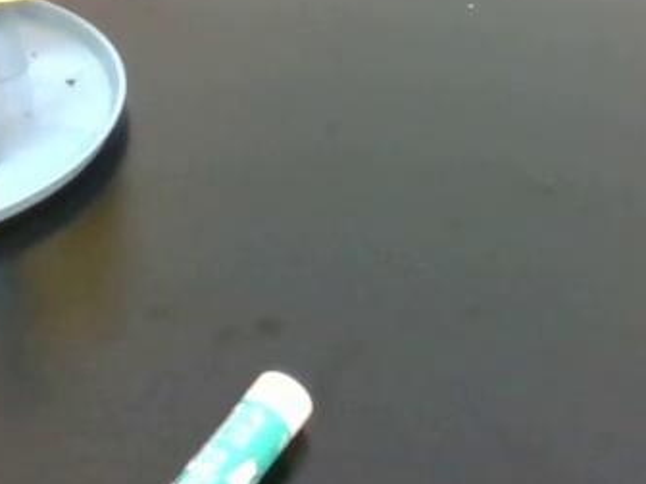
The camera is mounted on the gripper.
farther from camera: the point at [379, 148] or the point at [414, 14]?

the point at [414, 14]

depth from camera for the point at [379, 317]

around 0.422 m

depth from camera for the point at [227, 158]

around 0.489 m

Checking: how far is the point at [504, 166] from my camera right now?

around 0.487 m

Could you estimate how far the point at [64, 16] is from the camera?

around 0.549 m

